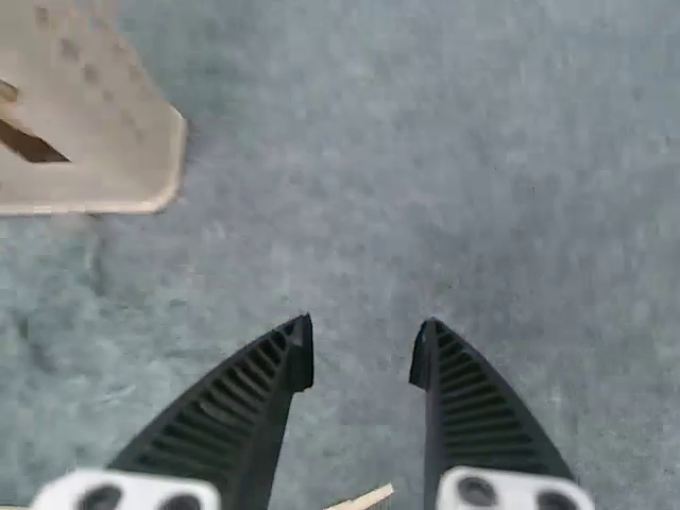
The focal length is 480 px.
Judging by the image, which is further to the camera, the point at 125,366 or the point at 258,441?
the point at 125,366

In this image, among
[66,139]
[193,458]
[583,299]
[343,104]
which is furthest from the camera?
[343,104]

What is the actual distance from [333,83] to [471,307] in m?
0.158

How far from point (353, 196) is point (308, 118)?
0.189ft

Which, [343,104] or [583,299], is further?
[343,104]

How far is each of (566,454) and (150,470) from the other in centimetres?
21.7

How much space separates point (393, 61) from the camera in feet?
0.980

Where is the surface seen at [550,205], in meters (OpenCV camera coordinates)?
(0.118, -0.024, 0.266)

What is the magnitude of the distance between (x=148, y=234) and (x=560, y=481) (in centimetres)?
25.4

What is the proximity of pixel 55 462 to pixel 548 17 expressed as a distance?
0.377 m

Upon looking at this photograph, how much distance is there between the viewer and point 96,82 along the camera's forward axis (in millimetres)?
213

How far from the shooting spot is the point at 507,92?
287 mm

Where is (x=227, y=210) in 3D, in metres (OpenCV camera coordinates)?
(-0.062, -0.022, 0.280)

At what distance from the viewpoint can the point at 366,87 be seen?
29.5 cm

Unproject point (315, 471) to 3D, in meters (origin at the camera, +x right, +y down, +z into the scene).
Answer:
(-0.010, 0.109, 0.237)

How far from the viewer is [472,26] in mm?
301

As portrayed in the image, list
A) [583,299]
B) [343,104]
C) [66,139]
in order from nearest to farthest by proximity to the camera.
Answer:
[66,139] → [583,299] → [343,104]

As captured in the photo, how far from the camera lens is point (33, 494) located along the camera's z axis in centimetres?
24.6

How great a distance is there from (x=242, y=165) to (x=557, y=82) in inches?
7.57

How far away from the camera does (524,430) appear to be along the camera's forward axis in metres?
0.089

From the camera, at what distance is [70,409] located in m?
0.256

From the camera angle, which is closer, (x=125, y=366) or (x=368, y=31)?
(x=125, y=366)

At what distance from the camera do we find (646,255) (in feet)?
0.837
